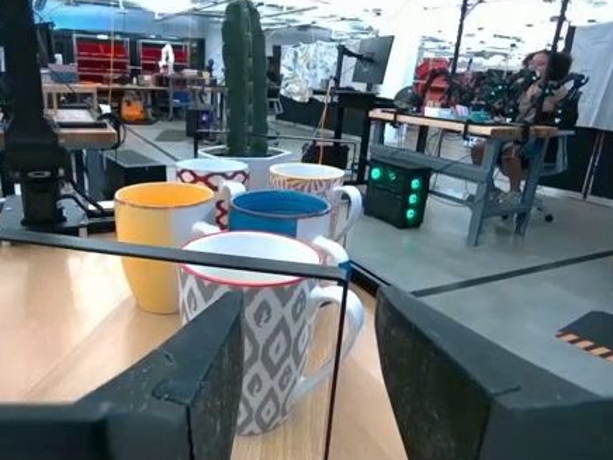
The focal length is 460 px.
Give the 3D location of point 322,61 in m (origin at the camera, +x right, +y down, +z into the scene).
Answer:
(0.132, -1.512, 4.120)

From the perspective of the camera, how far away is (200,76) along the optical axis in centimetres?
472.6

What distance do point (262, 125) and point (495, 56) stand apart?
3.84 m

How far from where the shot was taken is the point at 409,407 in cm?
8.6

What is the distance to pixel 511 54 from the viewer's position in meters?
3.90

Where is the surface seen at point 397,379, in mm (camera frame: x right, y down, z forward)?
(18, 29, 91)

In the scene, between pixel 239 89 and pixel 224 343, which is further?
pixel 239 89

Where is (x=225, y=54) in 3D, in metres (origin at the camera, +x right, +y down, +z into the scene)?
(-0.115, -0.247, 0.633)

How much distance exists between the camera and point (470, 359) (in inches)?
2.79

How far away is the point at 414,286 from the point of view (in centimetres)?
255.8

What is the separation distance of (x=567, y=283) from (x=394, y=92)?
72.23 inches

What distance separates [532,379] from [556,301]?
281.7cm

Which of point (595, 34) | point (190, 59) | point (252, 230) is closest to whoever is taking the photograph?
point (252, 230)

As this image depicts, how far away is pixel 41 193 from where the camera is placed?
647 millimetres

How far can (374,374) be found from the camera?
418 mm

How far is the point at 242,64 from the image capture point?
0.63 metres

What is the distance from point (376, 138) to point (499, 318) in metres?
1.92

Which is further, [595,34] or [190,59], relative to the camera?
[190,59]

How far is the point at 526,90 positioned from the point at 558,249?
1147 millimetres

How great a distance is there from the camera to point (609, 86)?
3.95 metres

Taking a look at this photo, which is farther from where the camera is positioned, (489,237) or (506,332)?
(489,237)

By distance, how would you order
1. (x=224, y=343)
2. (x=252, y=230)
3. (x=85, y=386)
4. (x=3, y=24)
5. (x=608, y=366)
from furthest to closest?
1. (x=608, y=366)
2. (x=3, y=24)
3. (x=252, y=230)
4. (x=85, y=386)
5. (x=224, y=343)

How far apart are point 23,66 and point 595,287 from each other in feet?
10.05
